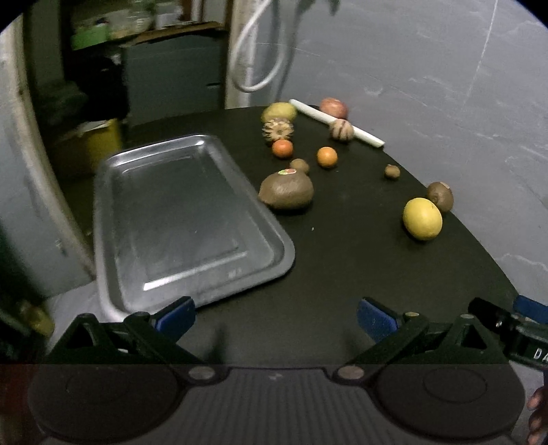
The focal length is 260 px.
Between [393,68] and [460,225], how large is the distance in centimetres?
33.9

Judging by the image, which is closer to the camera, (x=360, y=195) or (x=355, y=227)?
(x=355, y=227)

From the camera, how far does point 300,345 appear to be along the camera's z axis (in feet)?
0.71

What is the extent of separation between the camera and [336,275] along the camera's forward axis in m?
0.27

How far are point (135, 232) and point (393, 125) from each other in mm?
508

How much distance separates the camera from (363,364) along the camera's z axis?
6.1cm

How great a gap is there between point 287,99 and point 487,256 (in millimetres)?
721

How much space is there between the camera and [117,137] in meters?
1.30

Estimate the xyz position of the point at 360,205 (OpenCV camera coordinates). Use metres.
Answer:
(0.121, -0.048, 0.359)

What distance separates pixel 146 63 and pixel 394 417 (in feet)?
3.93

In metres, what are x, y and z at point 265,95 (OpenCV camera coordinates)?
(-0.045, -0.502, 0.794)

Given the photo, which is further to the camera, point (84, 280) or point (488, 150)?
point (84, 280)

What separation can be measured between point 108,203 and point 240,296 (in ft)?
0.73

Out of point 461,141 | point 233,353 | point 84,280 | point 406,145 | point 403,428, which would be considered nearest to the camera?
point 403,428

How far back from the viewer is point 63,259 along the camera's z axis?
78.8 centimetres

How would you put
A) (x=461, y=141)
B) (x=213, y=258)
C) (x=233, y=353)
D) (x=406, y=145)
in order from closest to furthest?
(x=233, y=353) < (x=213, y=258) < (x=461, y=141) < (x=406, y=145)

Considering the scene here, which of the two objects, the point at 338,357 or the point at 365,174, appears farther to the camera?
the point at 365,174

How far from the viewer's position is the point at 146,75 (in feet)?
2.65

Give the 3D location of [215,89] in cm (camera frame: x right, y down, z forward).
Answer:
(-30.0, -71.9, 105.4)

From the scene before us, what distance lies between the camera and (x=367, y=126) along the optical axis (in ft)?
1.70

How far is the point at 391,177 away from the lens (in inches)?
16.35

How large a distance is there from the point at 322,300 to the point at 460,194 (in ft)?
1.14

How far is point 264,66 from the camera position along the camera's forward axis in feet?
2.31
